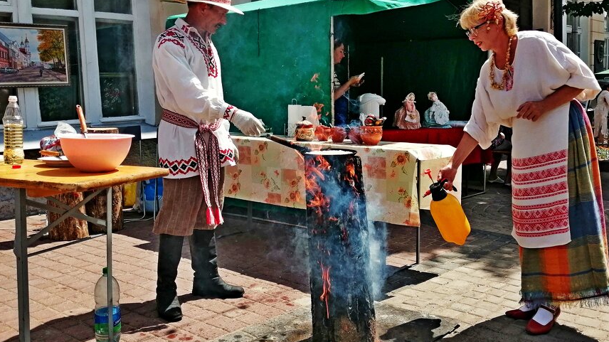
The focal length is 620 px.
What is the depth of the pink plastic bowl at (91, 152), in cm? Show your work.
Endpoints: (60, 142), (131, 142)
Physical size: about 34.3 cm
Apparent size = 131 - 60 = 71 px
Depth = focal length * physical size / apparent size = 620 * 34.3 / 71 = 299.5 cm
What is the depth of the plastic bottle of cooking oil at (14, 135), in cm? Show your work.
Endpoints: (12, 95), (14, 165)
Physical size: about 37.2 cm
Apparent size = sqrt((14 - 12)^2 + (165 - 95)^2) = 70 px
Depth = focal length * physical size / apparent size = 620 * 37.2 / 70 = 329.5 cm
